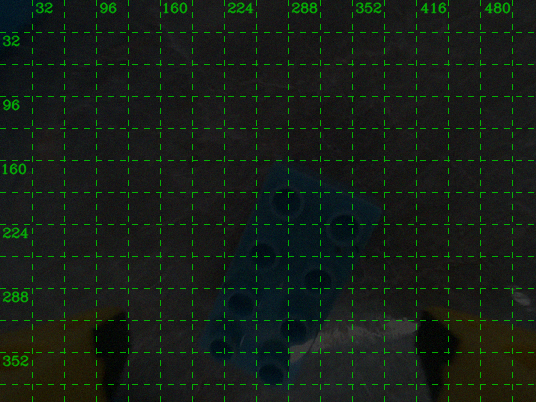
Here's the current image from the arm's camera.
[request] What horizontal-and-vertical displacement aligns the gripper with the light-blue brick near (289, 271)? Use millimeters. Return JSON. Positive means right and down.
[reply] {"right_mm": 5, "down_mm": -15}
